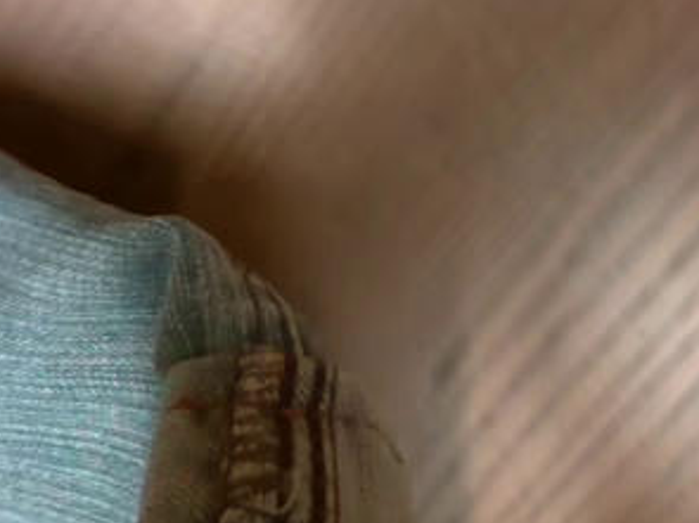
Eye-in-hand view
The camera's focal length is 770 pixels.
[request] How far is point [548, 183] from me, looking through this camera? Measure in meters. Tell me briefly.
[reply] 0.183 metres from the camera.
[request] How far is point [280, 79] from me, looking through this camera? Measure in meters. Tell me briefly.
[reply] 0.177 metres from the camera.
[request] How far is point [624, 422] from me, looking through this camera? Measure in meters. Tell me briefly.
[reply] 0.205 metres from the camera.
